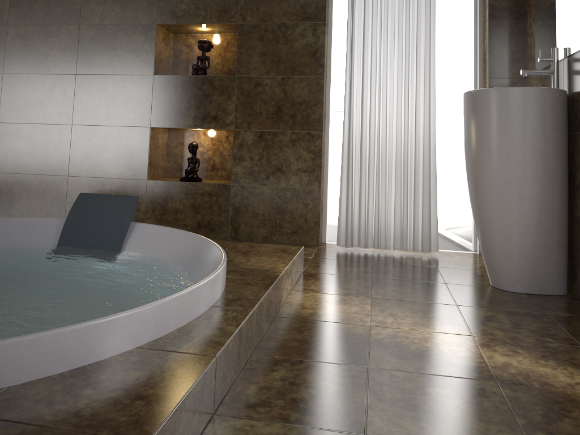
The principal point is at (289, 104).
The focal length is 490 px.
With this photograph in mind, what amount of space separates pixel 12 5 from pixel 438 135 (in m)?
3.40

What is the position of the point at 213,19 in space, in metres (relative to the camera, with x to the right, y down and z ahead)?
(-0.52, -0.58, 3.32)

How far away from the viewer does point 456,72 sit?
356cm

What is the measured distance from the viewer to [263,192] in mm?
3146

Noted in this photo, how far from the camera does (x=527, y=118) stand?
2.10 metres

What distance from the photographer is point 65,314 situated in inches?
57.5

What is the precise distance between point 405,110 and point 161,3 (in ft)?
5.93

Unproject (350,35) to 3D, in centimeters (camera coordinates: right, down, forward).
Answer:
(39, -44, 310)

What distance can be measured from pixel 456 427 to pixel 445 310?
84 centimetres

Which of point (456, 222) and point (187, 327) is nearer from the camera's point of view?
point (187, 327)

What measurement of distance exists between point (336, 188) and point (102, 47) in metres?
3.07

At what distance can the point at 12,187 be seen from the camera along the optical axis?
346cm

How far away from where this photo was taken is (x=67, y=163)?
341 centimetres

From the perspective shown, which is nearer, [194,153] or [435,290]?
[435,290]

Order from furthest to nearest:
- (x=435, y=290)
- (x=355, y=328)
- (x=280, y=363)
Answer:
(x=435, y=290) > (x=355, y=328) > (x=280, y=363)

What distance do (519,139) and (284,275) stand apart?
1.15 metres

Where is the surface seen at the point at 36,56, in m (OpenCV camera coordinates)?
(-1.83, -0.35, 3.53)

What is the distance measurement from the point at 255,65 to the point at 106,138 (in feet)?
3.79

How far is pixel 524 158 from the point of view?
2.10 meters

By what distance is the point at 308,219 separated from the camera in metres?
3.08

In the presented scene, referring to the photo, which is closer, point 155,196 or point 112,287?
point 112,287

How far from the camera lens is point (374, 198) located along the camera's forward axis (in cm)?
301

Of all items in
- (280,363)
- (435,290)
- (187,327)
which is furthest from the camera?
(435,290)
